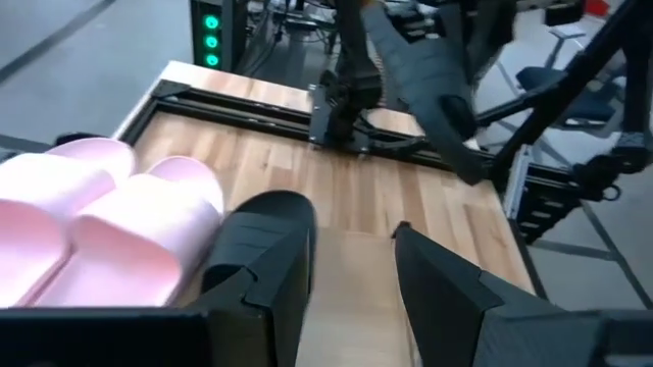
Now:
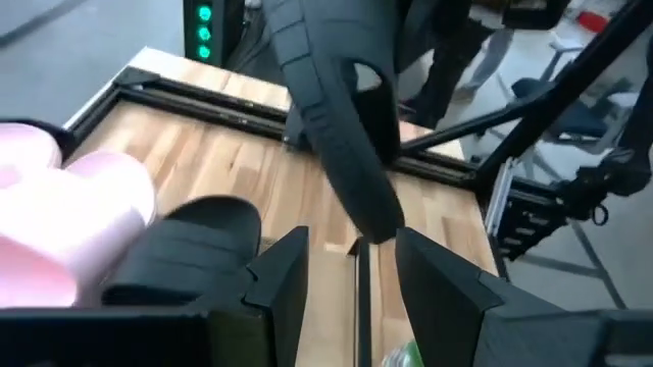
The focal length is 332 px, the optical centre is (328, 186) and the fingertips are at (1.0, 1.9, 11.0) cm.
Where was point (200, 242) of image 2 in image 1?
[270, 229]
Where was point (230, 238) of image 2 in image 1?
[294, 225]
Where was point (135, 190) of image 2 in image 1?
[206, 188]
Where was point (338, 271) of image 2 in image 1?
[383, 253]
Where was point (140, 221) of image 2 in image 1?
[216, 214]
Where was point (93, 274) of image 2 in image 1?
[191, 257]
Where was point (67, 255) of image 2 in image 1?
[171, 242]
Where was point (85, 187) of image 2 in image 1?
[169, 188]
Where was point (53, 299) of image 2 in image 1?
[161, 279]
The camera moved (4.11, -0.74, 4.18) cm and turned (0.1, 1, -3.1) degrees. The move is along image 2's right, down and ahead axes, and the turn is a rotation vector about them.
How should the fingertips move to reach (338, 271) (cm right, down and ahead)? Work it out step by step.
In image 1: (383, 253)
Lens distortion: small
With the camera's turn undone = (383, 253) rotated by (-0.1, -1, 3.1) degrees = (373, 256)
Disparity in x = 373 - 338 = 35 px
Pixels from centre = 373 - 328 = 45 px
Depth = (focal length · move right - pixels from centre · move ahead) / disparity = (332 · 4.11 - 45 · 4.18) / 35 = (1364.52 - 188.1) / 35 = 1176.42 / 35 = 33.6 cm
Right of the camera = (x - centre x) · depth / focal length = (338 - 328) · 33.6 / 332 = 1.0 cm
Down from the camera = (y - centre y) · depth / focal length = (271 - 186) · 33.6 / 332 = 8.6 cm
From the fingertips = (right, down, depth) - fingertips = (1.0, 8.6, 33.6) - (1.0, 1.9, 11.0) = (0.0, 6.7, 22.6) cm
Is that point where the fingertips would close? no
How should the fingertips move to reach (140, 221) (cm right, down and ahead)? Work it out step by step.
In image 1: (216, 214)
Lens distortion: small
With the camera's turn undone = (216, 214) rotated by (-0.1, -1, 3.1) degrees = (208, 208)
Disparity in x = 208 - 140 = 68 px
Pixels from centre = 208 - 328 = -120 px
Depth = (focal length · move right - pixels from centre · move ahead) / disparity = (332 · 4.11 - (-120) · 4.18) / 68 = (1364.52 - (-501.6)) / 68 = 1866.12 / 68 = 27.4 cm
Right of the camera ≈ -15.7 cm
Down from the camera ≈ 2.9 cm
From the fingertips = (right, down, depth) - fingertips = (-15.7, 2.9, 27.4) - (1.0, 1.9, 11.0) = (-16.7, 1.0, 16.4) cm
Is that point where the fingertips would close? no
